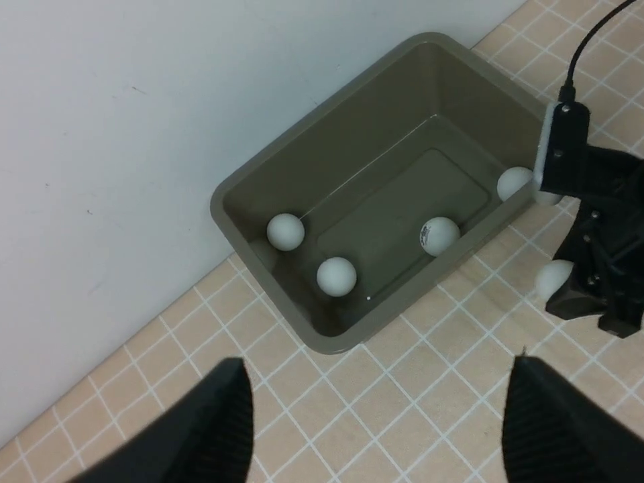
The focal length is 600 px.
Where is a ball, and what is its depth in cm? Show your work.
Position in the image: (336, 272)
Opposite edges: (322, 262), (350, 290)
Apparent span = sqrt((350 - 322)^2 + (290 - 262)^2) = 40 px
Actual span: about 3.9 cm
Depth = focal length * actual span / apparent span = 600 * 3.9 / 40 = 58.5 cm
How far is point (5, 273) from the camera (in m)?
0.518
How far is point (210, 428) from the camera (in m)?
0.088
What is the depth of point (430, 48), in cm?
63.1
